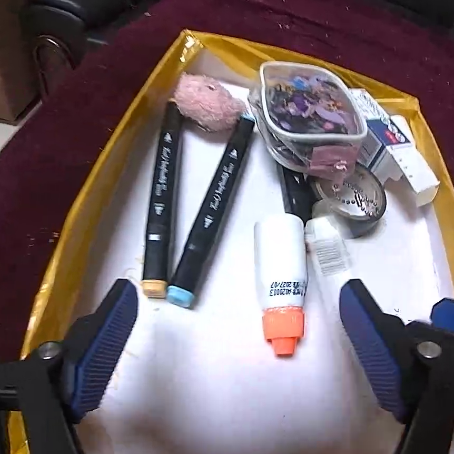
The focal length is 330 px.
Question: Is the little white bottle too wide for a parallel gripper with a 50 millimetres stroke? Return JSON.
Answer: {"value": false}

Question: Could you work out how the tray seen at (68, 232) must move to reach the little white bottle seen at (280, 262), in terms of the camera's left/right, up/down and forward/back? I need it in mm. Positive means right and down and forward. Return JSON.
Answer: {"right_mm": 92, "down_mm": 17, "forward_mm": 30}

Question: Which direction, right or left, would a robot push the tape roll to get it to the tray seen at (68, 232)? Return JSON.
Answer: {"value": "left"}

